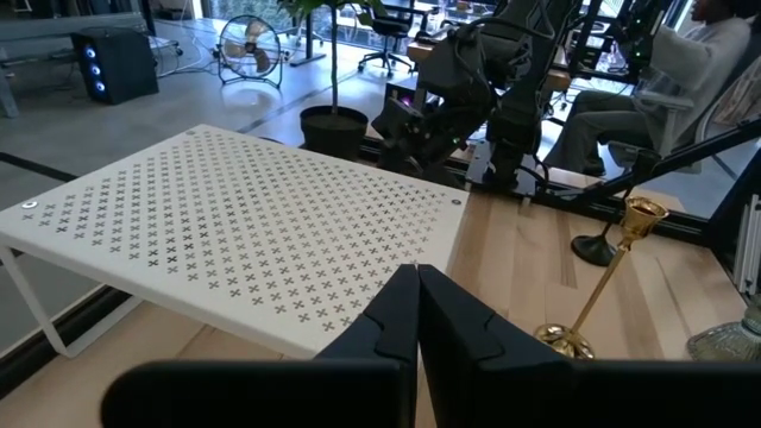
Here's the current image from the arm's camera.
How far away from the fingertips is the rack seen at (238,226)?
a: 101 millimeters
b: 229 millimeters
c: 152 millimeters
d: 344 millimeters
b
